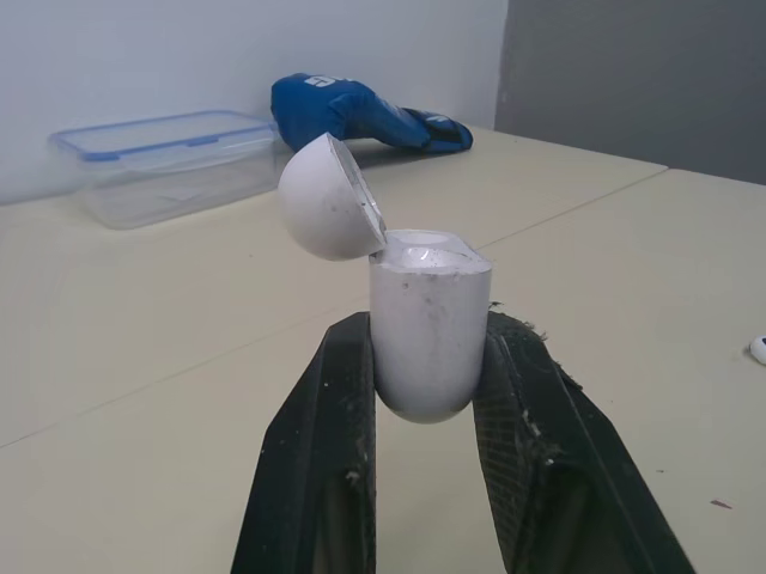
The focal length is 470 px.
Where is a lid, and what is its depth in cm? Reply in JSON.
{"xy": [330, 214], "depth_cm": 7.2}
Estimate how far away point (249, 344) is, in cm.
27.5
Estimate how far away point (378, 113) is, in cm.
55.2
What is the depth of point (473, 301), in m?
0.07
